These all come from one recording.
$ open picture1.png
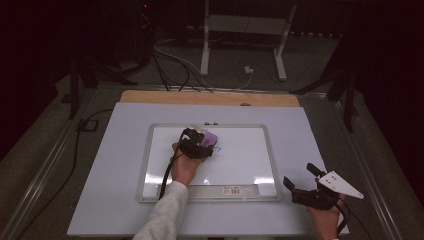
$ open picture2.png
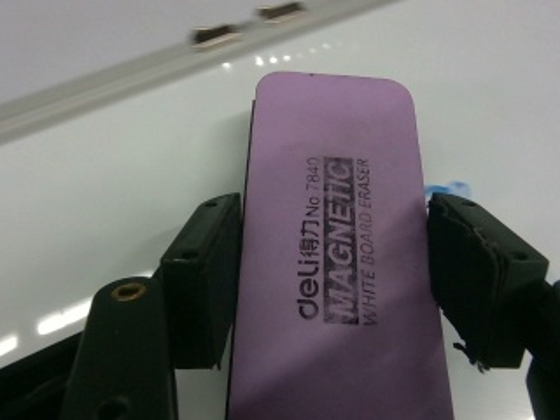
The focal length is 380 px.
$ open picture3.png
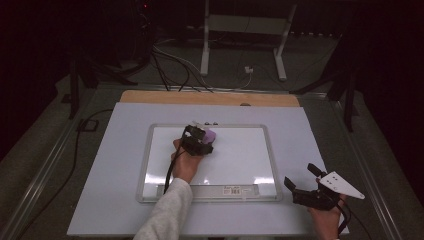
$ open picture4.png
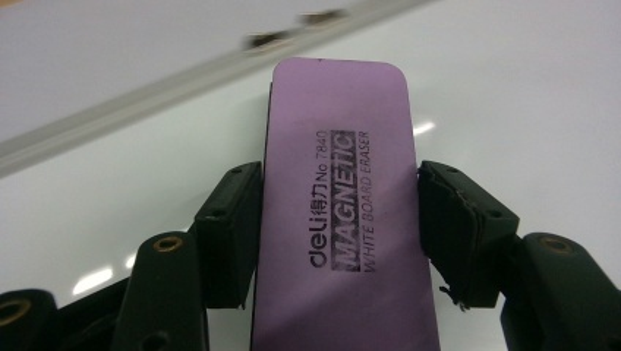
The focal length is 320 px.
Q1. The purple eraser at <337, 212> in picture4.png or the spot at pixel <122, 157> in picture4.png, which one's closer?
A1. The purple eraser at <337, 212> in picture4.png.

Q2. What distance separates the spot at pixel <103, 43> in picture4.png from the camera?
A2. Approx. 179 mm.

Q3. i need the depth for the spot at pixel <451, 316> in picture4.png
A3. Approx. 113 mm.

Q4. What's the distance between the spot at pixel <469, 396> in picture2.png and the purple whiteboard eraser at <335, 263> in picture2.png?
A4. Approx. 66 mm.

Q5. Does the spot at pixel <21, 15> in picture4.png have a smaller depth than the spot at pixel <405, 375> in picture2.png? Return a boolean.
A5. False

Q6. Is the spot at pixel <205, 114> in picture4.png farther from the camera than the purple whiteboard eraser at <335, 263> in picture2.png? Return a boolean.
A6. True

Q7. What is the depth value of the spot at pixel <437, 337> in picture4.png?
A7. Approx. 77 mm.

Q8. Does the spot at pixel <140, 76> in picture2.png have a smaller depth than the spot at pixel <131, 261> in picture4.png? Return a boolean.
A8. False

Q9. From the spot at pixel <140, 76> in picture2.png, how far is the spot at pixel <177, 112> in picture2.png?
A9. Approx. 24 mm.

